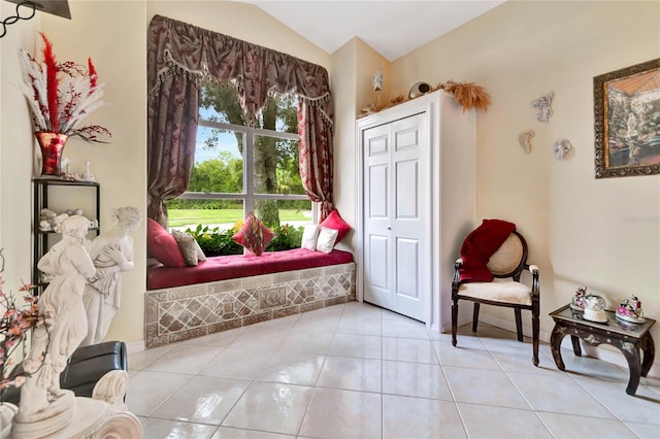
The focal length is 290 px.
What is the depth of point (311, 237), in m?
3.779
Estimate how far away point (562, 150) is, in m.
2.395
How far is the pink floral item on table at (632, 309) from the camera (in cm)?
195.0
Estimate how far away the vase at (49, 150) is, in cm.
187.4
